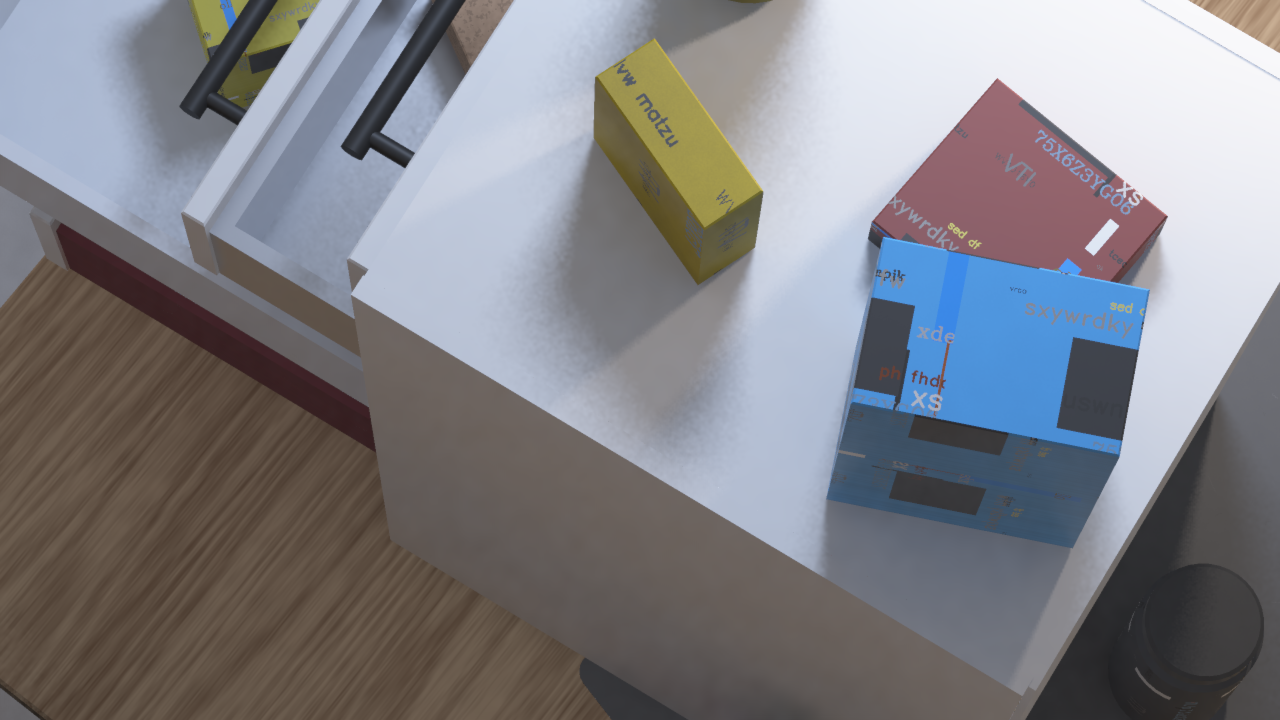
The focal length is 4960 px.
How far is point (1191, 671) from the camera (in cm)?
234.0
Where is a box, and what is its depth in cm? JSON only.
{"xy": [1021, 196], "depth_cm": 199.6}
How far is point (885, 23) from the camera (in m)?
2.042
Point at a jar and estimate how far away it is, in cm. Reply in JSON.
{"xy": [1187, 645], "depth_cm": 234.3}
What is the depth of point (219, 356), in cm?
240.2
